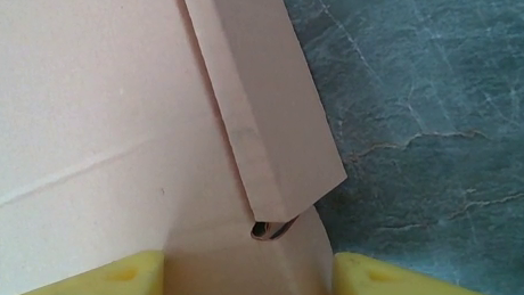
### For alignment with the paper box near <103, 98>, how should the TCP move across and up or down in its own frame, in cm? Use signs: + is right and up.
-3.3, 3.1

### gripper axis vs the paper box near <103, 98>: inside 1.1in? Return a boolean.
false

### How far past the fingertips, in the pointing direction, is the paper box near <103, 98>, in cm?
2.0

